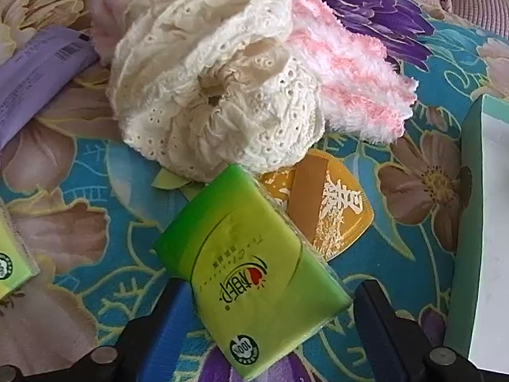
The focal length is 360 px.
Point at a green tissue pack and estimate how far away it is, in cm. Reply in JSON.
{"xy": [267, 291], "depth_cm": 11.2}
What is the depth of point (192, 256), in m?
0.123
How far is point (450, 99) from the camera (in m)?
0.214
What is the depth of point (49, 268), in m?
0.135
